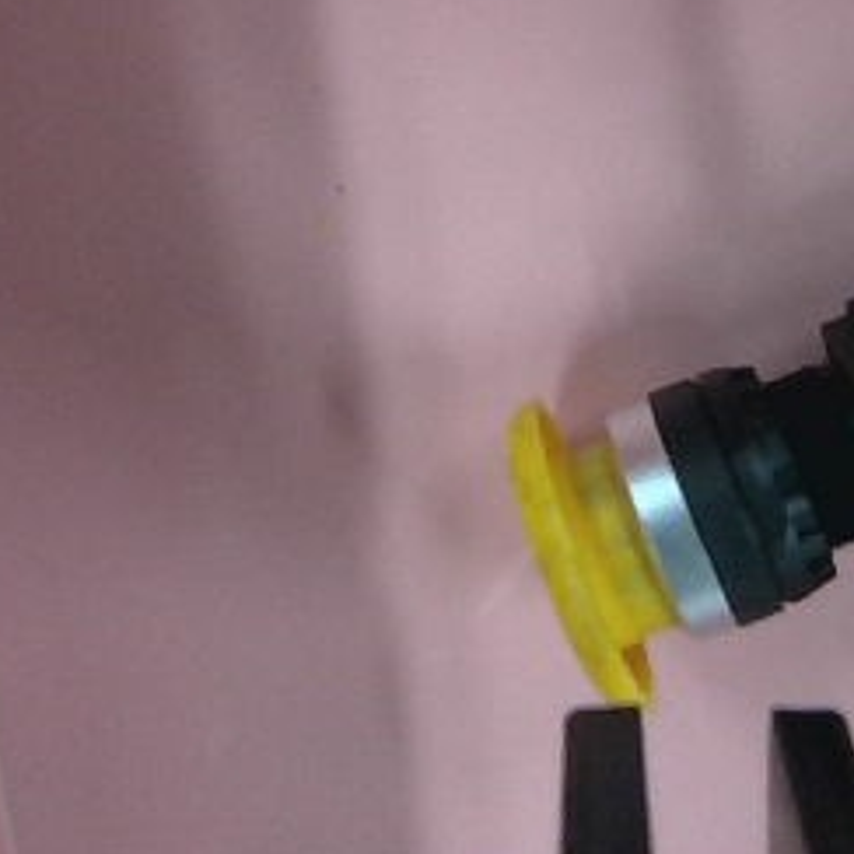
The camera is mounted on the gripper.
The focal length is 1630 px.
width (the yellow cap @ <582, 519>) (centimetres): 1
